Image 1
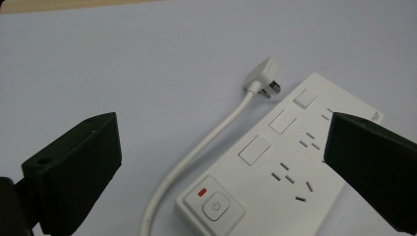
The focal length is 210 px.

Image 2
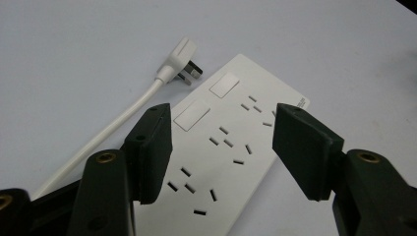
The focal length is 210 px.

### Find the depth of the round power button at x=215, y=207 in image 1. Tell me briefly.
Around 14.9 centimeters.

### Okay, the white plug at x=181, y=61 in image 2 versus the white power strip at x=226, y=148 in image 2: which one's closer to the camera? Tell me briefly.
Looks like the white power strip.

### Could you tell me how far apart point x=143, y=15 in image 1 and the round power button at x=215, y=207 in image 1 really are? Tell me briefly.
Estimated: 29.7 centimeters.

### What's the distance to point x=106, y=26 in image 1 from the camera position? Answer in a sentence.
It's 29.7 centimeters away.

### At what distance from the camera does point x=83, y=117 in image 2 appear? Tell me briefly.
Roughly 17.6 centimeters from the viewpoint.

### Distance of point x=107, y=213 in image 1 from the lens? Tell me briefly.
Depth: 16.5 centimeters.

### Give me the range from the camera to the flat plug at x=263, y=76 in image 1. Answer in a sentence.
It's roughly 22.5 centimeters from the lens.

